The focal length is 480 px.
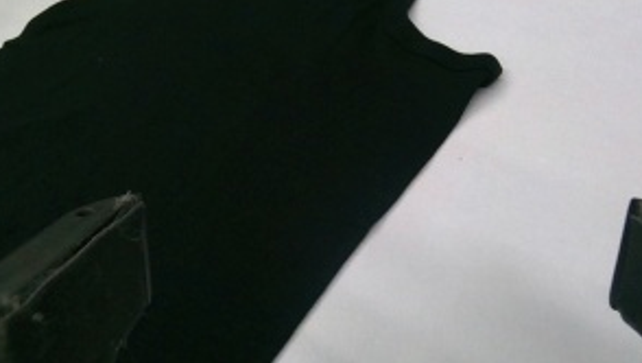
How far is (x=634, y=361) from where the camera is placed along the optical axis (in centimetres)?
15.0

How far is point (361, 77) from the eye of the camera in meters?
0.27

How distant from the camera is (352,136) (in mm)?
243

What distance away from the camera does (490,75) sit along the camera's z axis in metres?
0.25

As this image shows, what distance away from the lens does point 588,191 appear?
196mm

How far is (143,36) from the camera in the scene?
358 millimetres

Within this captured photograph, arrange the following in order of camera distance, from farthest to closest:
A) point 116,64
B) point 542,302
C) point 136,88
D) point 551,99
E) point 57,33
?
point 57,33 > point 116,64 > point 136,88 > point 551,99 > point 542,302

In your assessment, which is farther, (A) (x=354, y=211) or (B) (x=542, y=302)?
(A) (x=354, y=211)

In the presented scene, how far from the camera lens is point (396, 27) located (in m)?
0.30

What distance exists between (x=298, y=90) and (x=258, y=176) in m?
0.07

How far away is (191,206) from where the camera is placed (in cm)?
23.1

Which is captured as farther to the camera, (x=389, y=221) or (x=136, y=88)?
(x=136, y=88)

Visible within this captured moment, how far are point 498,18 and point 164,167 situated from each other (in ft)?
0.72

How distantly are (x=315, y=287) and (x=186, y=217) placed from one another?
77 mm

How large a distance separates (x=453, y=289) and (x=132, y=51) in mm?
286

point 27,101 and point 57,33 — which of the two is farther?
point 57,33

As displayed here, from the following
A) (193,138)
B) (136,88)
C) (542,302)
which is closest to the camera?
(542,302)

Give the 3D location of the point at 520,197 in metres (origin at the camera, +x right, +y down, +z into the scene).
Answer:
(0.085, 0.007, 0.200)

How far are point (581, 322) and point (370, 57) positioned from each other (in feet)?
0.60

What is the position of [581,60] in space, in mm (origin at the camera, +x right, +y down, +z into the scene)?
(141, -65, 251)

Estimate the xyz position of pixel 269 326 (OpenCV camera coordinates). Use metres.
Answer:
(-0.019, 0.056, 0.182)

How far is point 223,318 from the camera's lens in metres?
0.19

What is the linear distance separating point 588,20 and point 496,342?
0.21 meters
